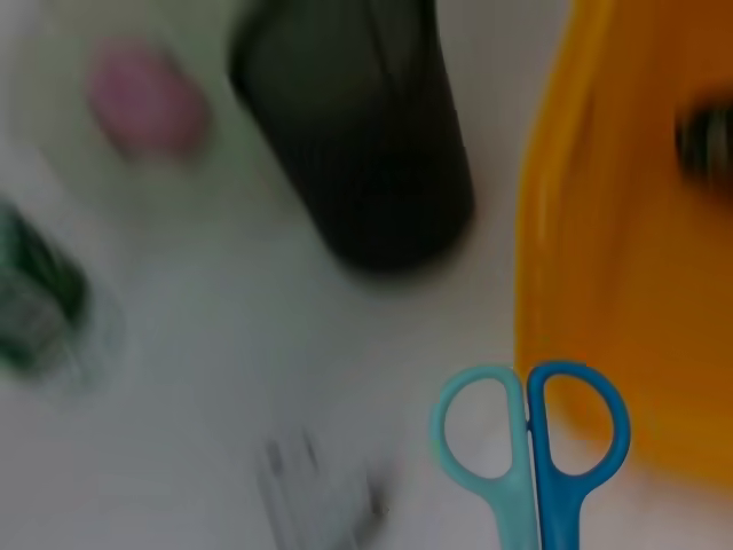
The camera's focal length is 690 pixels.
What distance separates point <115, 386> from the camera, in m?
Depth: 0.352 m.
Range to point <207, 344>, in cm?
Point <207, 344> sits about 34.8 cm away.
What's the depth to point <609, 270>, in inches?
It's roughly 11.7 in from the lens.
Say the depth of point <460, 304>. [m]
The depth is 0.318 m.
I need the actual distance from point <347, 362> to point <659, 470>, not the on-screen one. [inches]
About 5.4 in, straight-line.
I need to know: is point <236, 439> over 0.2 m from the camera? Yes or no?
Yes
